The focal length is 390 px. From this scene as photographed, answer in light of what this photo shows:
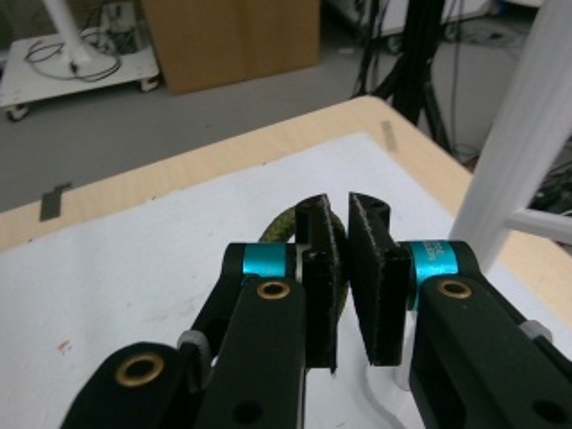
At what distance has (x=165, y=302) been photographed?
1.087 feet

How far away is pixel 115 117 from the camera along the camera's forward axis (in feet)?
5.491

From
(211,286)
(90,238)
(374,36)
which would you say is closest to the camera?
(211,286)

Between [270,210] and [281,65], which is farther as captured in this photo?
[281,65]

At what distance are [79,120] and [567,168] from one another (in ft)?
6.244

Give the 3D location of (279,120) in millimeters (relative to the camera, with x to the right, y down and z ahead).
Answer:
(-25, -386, 1599)

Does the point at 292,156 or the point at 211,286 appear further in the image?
the point at 292,156

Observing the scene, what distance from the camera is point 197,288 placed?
13.33 inches

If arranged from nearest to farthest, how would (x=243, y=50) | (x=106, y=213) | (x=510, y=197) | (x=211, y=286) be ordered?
(x=510, y=197)
(x=211, y=286)
(x=106, y=213)
(x=243, y=50)

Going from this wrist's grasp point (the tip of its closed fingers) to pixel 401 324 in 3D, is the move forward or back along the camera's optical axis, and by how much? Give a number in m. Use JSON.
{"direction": "back", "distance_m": 0.032}

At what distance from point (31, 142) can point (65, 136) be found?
0.131 m

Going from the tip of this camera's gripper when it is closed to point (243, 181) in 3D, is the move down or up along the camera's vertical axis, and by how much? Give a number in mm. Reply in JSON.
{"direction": "up", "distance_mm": 43}

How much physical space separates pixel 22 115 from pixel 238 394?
203.6 centimetres

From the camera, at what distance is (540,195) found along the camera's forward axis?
1.243 m

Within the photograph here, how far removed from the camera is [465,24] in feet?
7.237

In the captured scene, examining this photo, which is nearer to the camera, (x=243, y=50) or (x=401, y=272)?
(x=401, y=272)

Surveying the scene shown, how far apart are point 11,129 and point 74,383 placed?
5.737ft

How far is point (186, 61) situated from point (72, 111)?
55.0 centimetres

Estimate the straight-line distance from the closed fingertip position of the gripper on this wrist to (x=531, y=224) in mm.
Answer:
68

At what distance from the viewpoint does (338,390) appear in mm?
274

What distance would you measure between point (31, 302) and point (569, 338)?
0.438m

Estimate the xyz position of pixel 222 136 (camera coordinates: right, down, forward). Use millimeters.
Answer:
(-250, -308, 1546)

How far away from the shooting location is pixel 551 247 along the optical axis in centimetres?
35.0

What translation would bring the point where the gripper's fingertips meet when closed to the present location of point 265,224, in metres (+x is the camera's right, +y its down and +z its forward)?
(-0.033, 0.003, 0.274)

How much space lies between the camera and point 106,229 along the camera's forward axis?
393mm

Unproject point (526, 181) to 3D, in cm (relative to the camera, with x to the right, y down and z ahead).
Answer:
(7.5, -1.0, 11.9)

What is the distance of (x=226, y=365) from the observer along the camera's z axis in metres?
0.051
